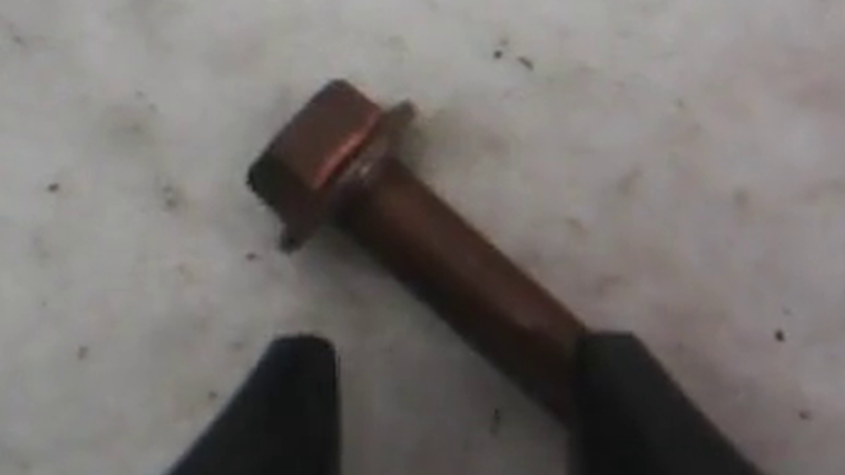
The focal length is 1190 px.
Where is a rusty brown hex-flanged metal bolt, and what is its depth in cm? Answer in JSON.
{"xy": [334, 167], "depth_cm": 12.0}
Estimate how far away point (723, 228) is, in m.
0.13
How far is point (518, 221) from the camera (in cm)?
13.2
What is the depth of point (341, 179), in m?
0.12
